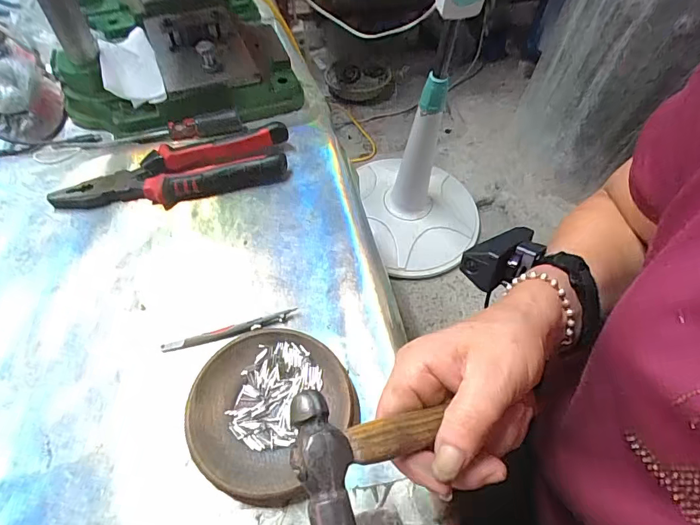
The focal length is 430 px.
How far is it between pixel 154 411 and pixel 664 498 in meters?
0.318

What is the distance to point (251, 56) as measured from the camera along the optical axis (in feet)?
1.604

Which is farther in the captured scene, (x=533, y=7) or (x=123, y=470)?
(x=533, y=7)

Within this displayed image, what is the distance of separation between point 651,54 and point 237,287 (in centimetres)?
91.4

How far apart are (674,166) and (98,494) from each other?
1.358 ft

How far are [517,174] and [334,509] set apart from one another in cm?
115.7

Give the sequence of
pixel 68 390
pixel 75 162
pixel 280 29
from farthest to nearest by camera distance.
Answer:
pixel 280 29, pixel 75 162, pixel 68 390

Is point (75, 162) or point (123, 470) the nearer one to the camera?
point (123, 470)

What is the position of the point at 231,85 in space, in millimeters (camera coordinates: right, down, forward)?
(-129, -193, 467)

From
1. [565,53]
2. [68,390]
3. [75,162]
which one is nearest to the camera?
[68,390]

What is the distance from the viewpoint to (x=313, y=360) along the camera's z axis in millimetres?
326

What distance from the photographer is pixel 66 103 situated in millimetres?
488

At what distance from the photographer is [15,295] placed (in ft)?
1.174

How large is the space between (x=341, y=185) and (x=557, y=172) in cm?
86.9

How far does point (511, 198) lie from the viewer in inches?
45.16

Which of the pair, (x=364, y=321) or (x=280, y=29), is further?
(x=280, y=29)

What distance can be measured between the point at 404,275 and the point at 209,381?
72.8cm

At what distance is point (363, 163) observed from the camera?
3.953 feet

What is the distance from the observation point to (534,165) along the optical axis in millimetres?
1125

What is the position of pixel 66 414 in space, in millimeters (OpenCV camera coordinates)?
(-203, 109, 308)

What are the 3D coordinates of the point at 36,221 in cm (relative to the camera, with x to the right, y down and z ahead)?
(-29.1, -3.8, 39.8)

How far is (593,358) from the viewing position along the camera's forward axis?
0.276 meters

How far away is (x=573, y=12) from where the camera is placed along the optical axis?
97.4 centimetres
